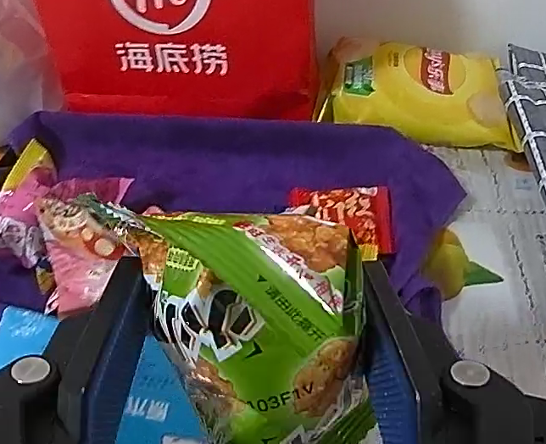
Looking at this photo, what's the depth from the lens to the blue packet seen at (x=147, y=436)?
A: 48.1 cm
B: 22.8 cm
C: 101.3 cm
B
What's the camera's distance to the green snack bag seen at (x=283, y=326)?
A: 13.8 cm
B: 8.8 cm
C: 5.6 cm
B
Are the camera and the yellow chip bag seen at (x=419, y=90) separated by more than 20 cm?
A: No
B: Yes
B
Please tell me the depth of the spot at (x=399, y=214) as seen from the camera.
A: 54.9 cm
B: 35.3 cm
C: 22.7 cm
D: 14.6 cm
B
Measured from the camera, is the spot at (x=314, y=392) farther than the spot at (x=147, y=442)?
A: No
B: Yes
A
